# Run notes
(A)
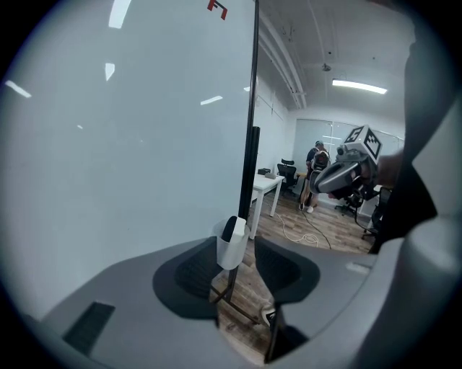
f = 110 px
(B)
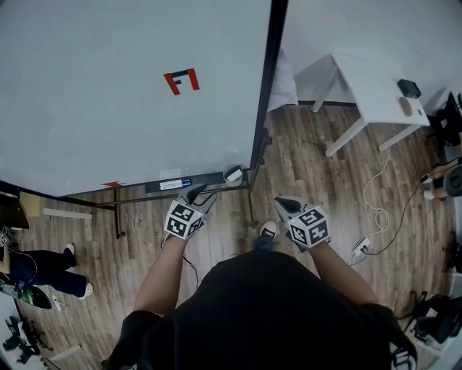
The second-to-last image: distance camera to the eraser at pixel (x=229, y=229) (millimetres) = 207
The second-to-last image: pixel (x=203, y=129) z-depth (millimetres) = 151
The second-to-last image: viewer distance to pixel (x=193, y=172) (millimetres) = 157
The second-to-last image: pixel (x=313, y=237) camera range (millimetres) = 1395
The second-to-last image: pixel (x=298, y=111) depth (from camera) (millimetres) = 2566
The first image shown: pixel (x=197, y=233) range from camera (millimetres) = 192
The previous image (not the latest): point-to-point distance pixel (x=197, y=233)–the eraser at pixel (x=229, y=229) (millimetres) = 62
